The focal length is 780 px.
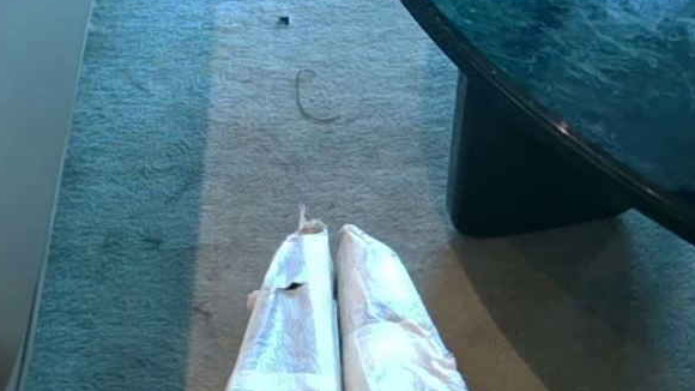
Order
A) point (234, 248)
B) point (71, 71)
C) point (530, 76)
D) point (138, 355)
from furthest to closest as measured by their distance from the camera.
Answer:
point (234, 248) > point (138, 355) > point (71, 71) > point (530, 76)

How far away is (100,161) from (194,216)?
14.6cm

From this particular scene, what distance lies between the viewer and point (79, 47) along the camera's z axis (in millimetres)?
771

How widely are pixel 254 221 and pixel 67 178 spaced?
237mm

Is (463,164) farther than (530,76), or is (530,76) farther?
(463,164)

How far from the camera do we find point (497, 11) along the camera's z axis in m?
0.488

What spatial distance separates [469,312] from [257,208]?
27.3 centimetres

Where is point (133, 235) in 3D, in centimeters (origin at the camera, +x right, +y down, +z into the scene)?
(-24.9, 4.7, 88.3)

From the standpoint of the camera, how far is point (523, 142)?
75.9 centimetres

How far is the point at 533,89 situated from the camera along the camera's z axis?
17.80 inches

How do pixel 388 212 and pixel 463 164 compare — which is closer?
pixel 463 164

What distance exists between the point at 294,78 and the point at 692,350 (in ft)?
1.897

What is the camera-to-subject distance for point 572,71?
463 millimetres

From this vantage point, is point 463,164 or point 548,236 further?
point 548,236

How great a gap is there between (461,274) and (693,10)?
44.5 centimetres

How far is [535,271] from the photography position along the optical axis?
0.906 m

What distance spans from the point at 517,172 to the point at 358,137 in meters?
0.254

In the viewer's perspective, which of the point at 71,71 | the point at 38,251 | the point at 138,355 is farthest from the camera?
the point at 138,355

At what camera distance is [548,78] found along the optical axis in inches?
18.05

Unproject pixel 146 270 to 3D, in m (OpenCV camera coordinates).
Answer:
(-0.228, 0.085, 0.858)

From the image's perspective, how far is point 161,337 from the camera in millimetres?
810

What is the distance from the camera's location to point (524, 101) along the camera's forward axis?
1.470ft

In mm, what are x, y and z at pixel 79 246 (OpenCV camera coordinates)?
(-309, 58, 867)
